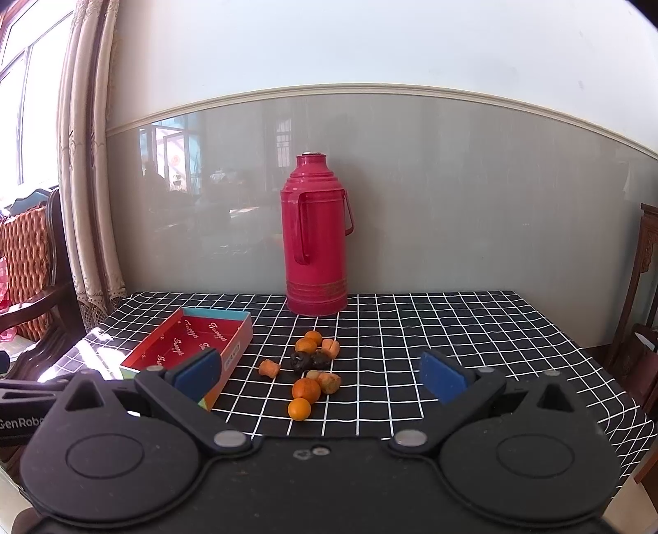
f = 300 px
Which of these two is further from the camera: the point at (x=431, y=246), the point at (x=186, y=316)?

point at (x=431, y=246)

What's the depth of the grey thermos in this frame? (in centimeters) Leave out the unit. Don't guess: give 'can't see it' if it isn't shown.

can't see it

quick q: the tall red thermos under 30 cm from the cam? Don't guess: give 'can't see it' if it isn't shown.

No.

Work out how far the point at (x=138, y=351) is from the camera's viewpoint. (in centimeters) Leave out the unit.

46.0

